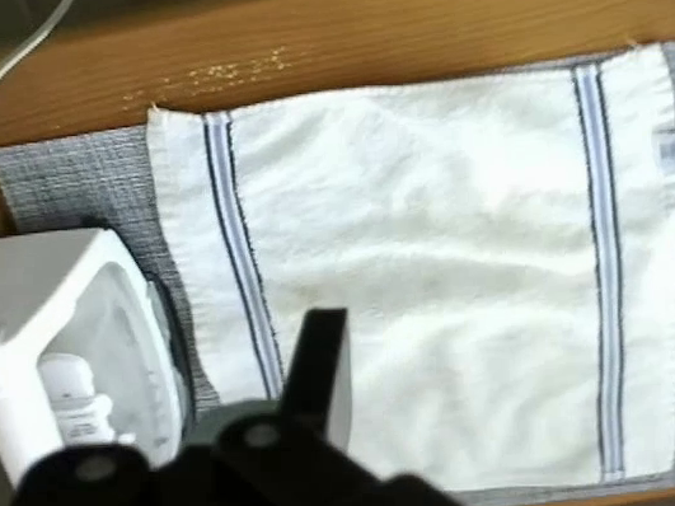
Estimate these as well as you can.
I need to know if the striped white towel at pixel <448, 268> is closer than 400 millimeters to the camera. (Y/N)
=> N
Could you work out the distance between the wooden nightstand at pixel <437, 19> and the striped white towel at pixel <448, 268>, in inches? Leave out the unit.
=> 6.1
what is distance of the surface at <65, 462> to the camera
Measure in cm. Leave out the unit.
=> 11.2
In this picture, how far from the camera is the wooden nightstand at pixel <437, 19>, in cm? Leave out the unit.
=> 52.6
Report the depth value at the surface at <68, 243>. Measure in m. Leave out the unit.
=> 0.570
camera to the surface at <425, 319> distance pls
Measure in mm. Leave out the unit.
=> 602
